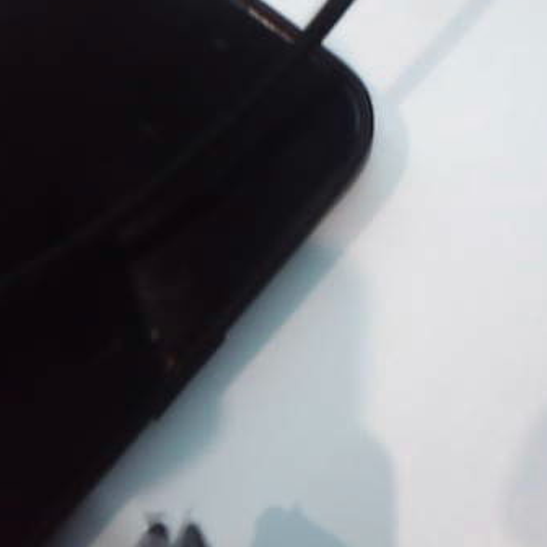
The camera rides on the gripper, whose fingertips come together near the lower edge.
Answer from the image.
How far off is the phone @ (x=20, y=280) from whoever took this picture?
13.1 cm
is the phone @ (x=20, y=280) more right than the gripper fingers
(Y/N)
N
